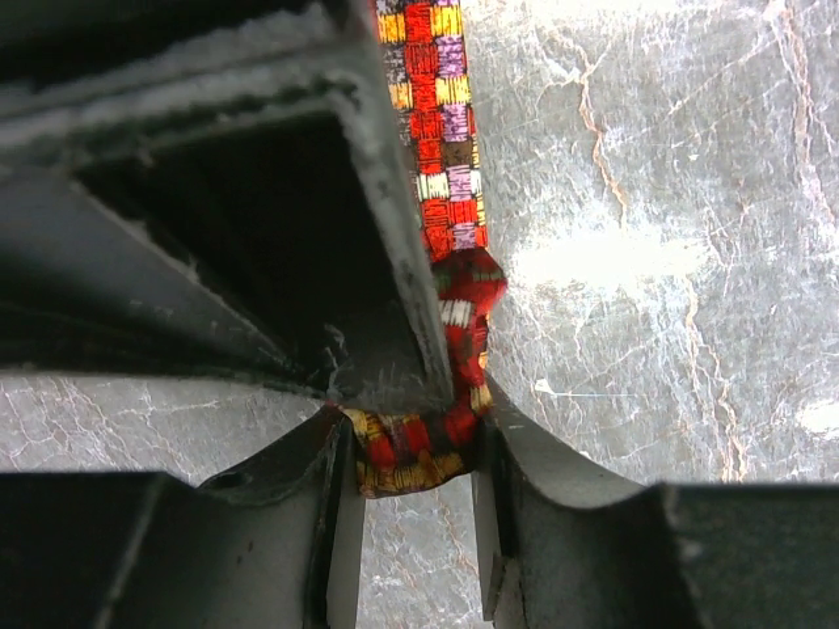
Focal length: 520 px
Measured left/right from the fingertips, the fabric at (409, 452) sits 0.2 centimeters to the left.
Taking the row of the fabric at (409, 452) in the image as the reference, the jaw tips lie above it.
